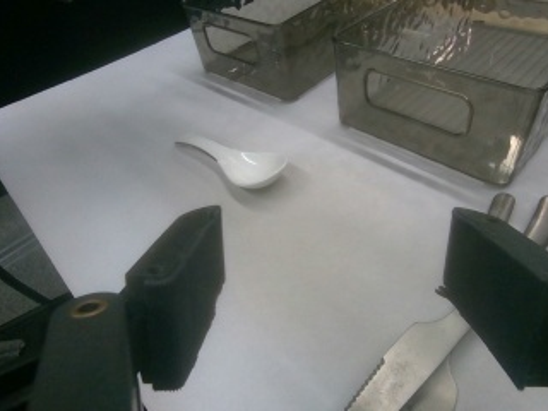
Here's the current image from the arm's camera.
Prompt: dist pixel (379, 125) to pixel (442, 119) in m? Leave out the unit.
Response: 0.052

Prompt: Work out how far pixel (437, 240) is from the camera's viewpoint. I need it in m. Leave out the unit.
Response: 0.228

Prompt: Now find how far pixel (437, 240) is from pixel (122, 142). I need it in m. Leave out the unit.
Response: 0.297

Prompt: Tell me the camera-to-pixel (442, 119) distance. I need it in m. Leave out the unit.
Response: 0.259

